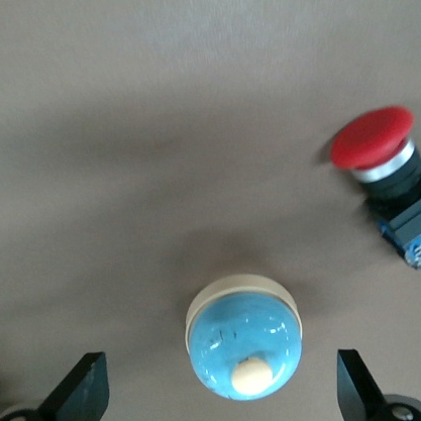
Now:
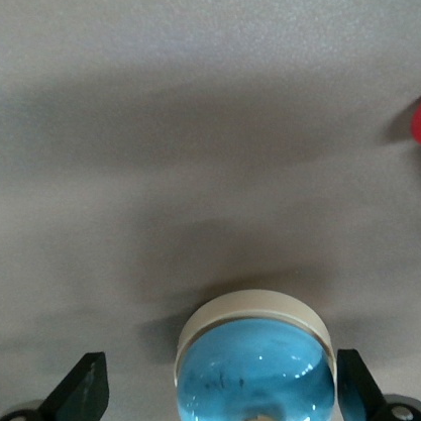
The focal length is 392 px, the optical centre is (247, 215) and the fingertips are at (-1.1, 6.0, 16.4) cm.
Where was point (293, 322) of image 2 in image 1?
[268, 294]
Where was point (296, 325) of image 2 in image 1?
[270, 296]
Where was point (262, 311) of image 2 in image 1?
[246, 287]
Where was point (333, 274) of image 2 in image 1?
[293, 257]
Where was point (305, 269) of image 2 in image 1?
[272, 256]
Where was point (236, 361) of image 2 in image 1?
[230, 323]
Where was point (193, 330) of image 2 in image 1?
[197, 307]
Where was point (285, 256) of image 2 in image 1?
[257, 248]
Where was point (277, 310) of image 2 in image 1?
[256, 286]
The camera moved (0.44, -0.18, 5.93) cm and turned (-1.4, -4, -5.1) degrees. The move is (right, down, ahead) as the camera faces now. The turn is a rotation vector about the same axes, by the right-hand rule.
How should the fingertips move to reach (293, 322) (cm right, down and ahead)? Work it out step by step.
Match in image 1: (268, 294)
Lens distortion: small
Corrected for the turn = (268, 294) rotated by (1.4, 4, 5.1) degrees = (289, 287)
Shift in y = 287 - 322 = -35 px
Pixels from centre = 287 - 215 = 72 px
Depth = (focal length × move down - pixels from centre × move ahead) / shift = (392 × (-0.18) - 72 × 5.93) / (-35) = (-70.56 - 426.96) / (-35) = -497.52 / (-35) = 14.2 cm
Right of the camera = (x - centre x) × depth / focal length = (293 - 247) × 14.2 / 392 = 1.7 cm
Down from the camera = (y - centre y) × depth / focal length = (322 - 215) × 14.2 / 392 = 3.9 cm
Offset = (right, down, depth) - fingertips = (1.7, 3.9, 14.2) - (-1.1, 6.0, 16.4) = (2.8, -2.1, -2.2) cm
Between the fingers? no
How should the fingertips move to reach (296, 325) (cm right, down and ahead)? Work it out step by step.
Match in image 1: (270, 296)
Lens distortion: small
Corrected for the turn = (270, 296) rotated by (1.4, 4, 5.1) degrees = (291, 289)
Shift in y = 289 - 325 = -36 px
Pixels from centre = 289 - 215 = 74 px
Depth = (focal length × move down - pixels from centre × move ahead) / shift = (392 × (-0.18) - 74 × 5.93) / (-36) = (-70.56 - 438.82) / (-36) = -509.38 / (-36) = 14.1 cm
Right of the camera = (x - centre x) × depth / focal length = (296 - 247) × 14.1 / 392 = 1.8 cm
Down from the camera = (y - centre y) × depth / focal length = (325 - 215) × 14.1 / 392 = 4.0 cm
Offset = (right, down, depth) - fingertips = (1.8, 4.0, 14.1) - (-1.1, 6.0, 16.4) = (2.9, -2.0, -2.3) cm
Between the fingers? no
